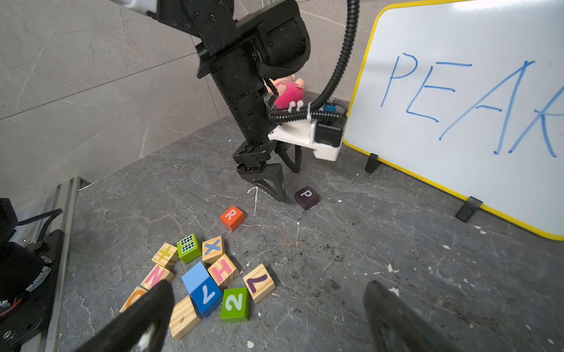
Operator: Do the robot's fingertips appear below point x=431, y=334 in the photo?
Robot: No.
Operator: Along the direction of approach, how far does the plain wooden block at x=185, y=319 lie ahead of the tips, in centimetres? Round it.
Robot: I'd say 7 centimetres.
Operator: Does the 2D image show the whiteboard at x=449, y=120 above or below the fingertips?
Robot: In the 2D image, the whiteboard at x=449, y=120 is above the fingertips.
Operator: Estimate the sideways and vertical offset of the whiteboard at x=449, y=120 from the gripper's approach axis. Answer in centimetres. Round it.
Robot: To center the whiteboard at x=449, y=120 on the tool axis, the gripper moves 24 centimetres right and 3 centimetres up.
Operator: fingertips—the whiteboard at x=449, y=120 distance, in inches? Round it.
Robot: It measures 12 inches.
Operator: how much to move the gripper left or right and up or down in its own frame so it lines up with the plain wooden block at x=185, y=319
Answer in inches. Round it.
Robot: It's 4 inches left and 6 inches down in the gripper's frame.
